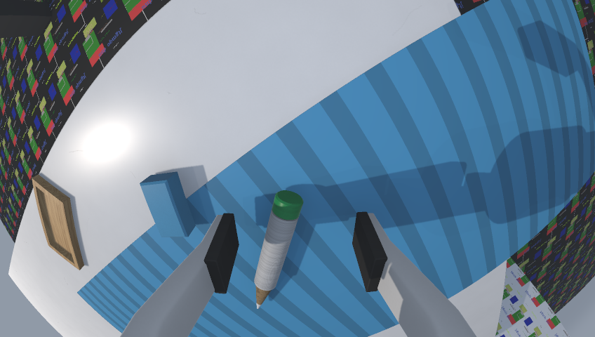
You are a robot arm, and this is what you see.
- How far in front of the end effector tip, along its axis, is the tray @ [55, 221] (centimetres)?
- 2.7 cm.
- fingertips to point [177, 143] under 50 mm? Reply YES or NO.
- NO.
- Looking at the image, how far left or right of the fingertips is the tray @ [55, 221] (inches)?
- Left by 10.8 in.
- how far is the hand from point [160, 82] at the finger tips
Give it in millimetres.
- 122 mm.
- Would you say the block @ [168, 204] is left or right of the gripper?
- Left.
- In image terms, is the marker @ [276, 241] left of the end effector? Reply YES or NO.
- YES.
